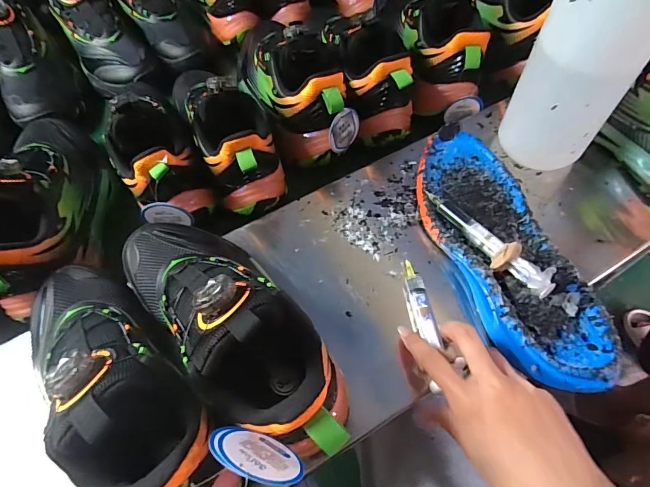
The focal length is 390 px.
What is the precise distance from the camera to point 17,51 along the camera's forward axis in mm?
519

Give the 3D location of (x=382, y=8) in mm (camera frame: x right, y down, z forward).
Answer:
(92, -373, 627)

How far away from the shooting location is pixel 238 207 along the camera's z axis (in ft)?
1.404

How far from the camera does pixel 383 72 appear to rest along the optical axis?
41.8cm

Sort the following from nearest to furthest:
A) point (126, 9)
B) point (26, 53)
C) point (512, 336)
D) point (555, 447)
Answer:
point (555, 447)
point (512, 336)
point (26, 53)
point (126, 9)

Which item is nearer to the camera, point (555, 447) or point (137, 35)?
point (555, 447)

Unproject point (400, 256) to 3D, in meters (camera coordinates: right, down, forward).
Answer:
(0.075, 0.013, 0.395)

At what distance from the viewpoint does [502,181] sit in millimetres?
411

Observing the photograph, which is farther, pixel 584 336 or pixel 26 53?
pixel 26 53

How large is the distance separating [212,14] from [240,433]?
0.597 meters

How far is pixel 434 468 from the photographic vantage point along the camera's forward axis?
356 millimetres

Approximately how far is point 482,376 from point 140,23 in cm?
63.0

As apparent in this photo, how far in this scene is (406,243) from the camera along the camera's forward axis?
1.318 feet

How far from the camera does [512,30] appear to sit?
50.7cm

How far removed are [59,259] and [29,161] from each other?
107 millimetres

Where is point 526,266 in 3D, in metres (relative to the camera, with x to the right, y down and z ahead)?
(0.166, 0.019, 0.326)

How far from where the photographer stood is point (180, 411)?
25.2 cm

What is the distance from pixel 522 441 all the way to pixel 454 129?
1.025 feet

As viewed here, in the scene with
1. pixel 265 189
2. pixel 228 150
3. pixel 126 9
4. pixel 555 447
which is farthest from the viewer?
pixel 126 9

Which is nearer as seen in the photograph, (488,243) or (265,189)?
(488,243)

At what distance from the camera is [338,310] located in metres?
0.370

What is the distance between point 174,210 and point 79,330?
0.144m

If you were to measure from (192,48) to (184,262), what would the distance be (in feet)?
1.264
